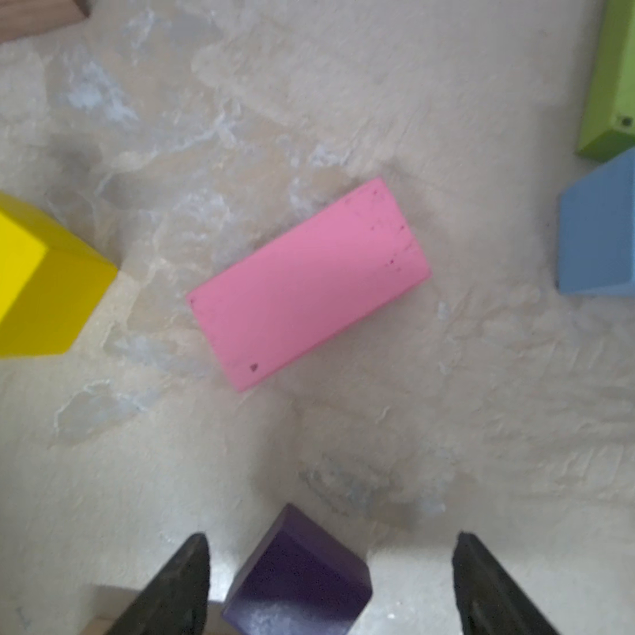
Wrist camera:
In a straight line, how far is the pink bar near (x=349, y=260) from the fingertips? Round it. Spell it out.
three inches

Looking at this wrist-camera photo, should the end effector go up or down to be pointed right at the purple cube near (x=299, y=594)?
down

